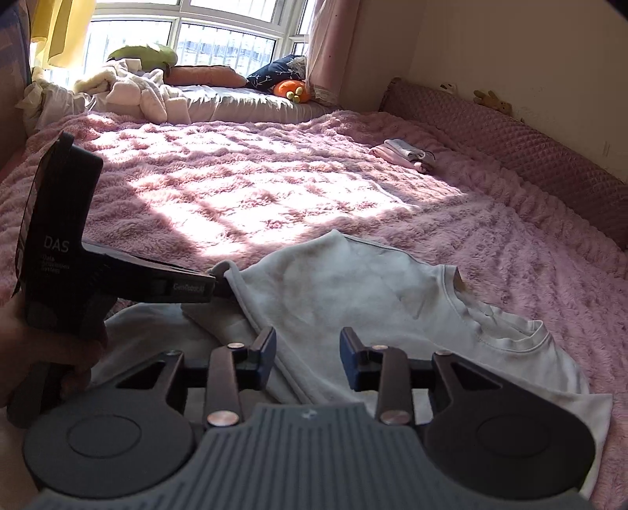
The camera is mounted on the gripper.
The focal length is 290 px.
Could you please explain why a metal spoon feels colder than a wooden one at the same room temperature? Metal conducts heat away from your hand faster than wood does.
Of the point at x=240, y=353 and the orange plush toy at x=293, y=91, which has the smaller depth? The point at x=240, y=353
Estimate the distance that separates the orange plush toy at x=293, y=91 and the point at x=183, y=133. 0.902 m
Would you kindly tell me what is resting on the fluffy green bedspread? The bedspread is pink; a pale garment rests on it.
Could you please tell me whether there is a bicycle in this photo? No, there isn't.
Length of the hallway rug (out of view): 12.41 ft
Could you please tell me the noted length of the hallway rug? 12.41 ft
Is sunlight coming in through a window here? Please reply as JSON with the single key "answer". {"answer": "yes"}
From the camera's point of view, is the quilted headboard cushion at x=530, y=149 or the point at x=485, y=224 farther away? The quilted headboard cushion at x=530, y=149
